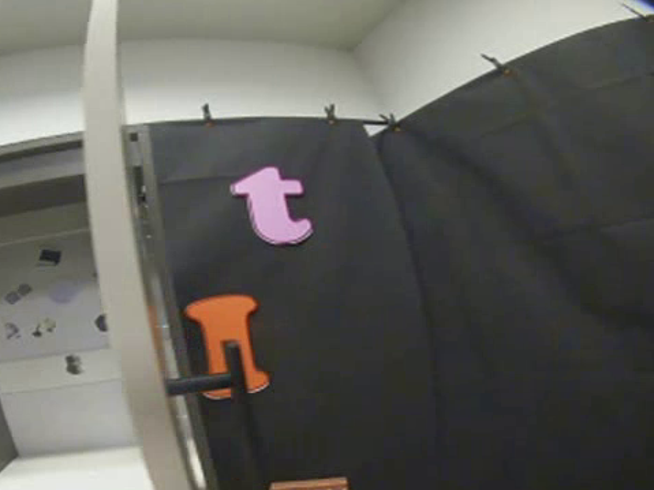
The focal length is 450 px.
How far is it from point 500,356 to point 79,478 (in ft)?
3.492

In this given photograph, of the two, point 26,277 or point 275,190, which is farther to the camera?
point 275,190

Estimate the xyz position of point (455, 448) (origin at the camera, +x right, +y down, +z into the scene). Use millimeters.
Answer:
(421, 659, 1148)

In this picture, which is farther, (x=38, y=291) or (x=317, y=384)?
(x=317, y=384)

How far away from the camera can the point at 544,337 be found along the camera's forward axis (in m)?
0.999

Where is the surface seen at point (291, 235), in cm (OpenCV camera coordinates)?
(-9.9, -3.1, 124.2)

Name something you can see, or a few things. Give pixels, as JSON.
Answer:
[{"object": "door", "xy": [142, 393]}]

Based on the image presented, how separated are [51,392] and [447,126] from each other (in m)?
1.340

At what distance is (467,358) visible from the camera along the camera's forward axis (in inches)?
46.20

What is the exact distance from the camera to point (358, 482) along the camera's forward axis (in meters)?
1.087

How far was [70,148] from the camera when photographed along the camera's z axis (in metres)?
0.599

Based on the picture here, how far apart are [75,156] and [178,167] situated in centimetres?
61.5

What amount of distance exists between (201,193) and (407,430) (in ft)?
3.241

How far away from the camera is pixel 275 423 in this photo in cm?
106.5

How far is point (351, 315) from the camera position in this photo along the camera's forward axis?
1212 mm

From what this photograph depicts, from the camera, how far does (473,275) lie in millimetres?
1185

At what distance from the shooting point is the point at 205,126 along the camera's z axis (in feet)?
4.202
